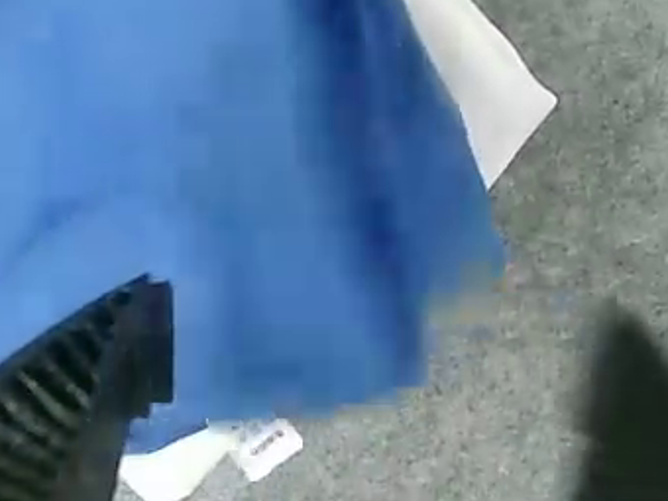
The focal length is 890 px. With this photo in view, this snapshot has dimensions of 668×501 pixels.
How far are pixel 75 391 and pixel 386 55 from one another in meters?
0.101

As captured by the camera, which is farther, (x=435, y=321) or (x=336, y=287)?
(x=435, y=321)

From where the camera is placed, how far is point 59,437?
0.321 ft

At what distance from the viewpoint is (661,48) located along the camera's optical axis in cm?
20.9

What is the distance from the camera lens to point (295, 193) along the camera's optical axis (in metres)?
0.183

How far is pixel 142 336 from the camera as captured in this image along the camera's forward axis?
122 millimetres

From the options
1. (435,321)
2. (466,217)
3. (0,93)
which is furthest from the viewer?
(435,321)

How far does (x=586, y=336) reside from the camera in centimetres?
23.5

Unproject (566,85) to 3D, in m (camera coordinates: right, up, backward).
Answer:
(0.053, 0.038, -0.211)

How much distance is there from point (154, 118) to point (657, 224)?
0.409ft

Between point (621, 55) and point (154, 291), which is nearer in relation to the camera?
point (154, 291)

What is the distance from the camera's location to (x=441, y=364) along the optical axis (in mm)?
236

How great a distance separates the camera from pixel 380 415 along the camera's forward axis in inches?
9.45

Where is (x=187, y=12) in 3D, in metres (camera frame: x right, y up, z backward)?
(-0.028, 0.047, -0.170)

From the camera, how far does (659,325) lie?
0.235 metres

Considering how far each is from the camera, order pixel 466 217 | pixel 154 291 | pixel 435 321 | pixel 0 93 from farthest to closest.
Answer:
pixel 435 321 → pixel 466 217 → pixel 0 93 → pixel 154 291

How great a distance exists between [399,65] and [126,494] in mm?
140

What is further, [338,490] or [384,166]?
[338,490]

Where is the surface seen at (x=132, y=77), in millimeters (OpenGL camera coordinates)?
(-40, 35, -175)

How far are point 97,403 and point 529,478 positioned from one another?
170 millimetres

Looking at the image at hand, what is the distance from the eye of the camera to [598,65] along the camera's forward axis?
0.689 feet

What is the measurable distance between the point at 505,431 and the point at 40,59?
152 millimetres

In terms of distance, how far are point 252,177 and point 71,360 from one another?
78 millimetres
